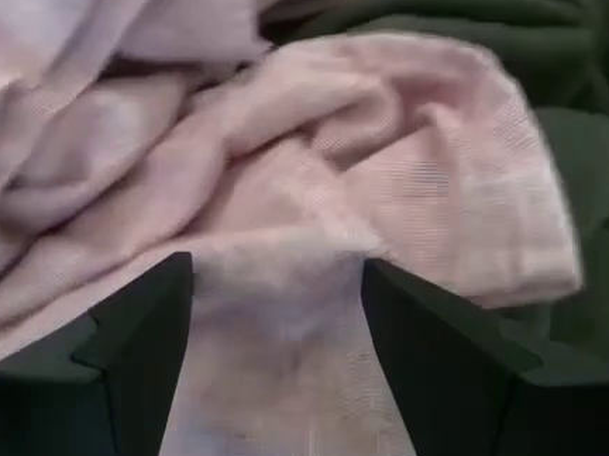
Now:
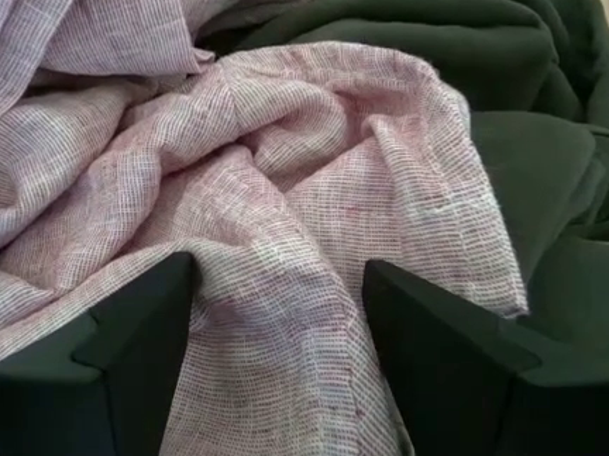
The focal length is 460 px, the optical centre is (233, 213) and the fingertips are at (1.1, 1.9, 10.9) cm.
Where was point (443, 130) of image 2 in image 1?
[500, 116]
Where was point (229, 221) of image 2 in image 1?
[285, 203]
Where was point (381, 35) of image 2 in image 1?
[427, 31]
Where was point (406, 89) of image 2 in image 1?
[463, 77]
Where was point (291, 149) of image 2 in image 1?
[345, 138]
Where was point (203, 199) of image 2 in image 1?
[261, 182]
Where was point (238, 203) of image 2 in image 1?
[295, 187]
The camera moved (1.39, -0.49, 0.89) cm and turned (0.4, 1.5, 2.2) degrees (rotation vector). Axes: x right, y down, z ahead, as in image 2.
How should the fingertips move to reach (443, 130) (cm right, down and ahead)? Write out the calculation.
In image 1: (500, 116)
Lens distortion: small
Without the rotation = (500, 116) rotated by (-0.4, -1.5, -2.2) degrees = (480, 111)
Parallax in x = 480 - 443 = 37 px
Pixels from centre = 480 - 233 = 247 px
Depth = (focal length * move right - pixels from centre * move ahead) / parallax = (460 * 1.39 - 247 * 0.89) / 37 = (639.4 - 219.83) / 37 = 419.57 / 37 = 11.3 cm
Right of the camera = (x - centre x) * depth / focal length = (443 - 233) * 11.3 / 460 = 5.2 cm
Down from the camera = (y - centre y) * depth / focal length = (130 - 213) * 11.3 / 460 = -2.0 cm
Offset = (right, down, depth) - fingertips = (5.2, -2.0, 11.3) - (1.1, 1.9, 10.9) = (4.1, -3.9, 0.4) cm
Between the fingers? no
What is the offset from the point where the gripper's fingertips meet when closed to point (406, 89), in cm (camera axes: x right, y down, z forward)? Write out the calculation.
In image 1: (463, 77)
Lens distortion: small
Without the rotation = (463, 77) rotated by (-0.4, -1.5, -2.2) degrees = (442, 74)
Parallax in x = 442 - 406 = 36 px
Pixels from centre = 442 - 233 = 209 px
Depth = (focal length * move right - pixels from centre * move ahead) / parallax = (460 * 1.39 - 209 * 0.89) / 36 = (639.4 - 186.01) / 36 = 453.39 / 36 = 12.6 cm
Right of the camera = (x - centre x) * depth / focal length = (406 - 233) * 12.6 / 460 = 4.7 cm
Down from the camera = (y - centre y) * depth / focal length = (89 - 213) * 12.6 / 460 = -3.4 cm
Offset = (right, down, depth) - fingertips = (4.7, -3.4, 12.6) - (1.1, 1.9, 10.9) = (3.6, -5.3, 1.7) cm
Between the fingers? no
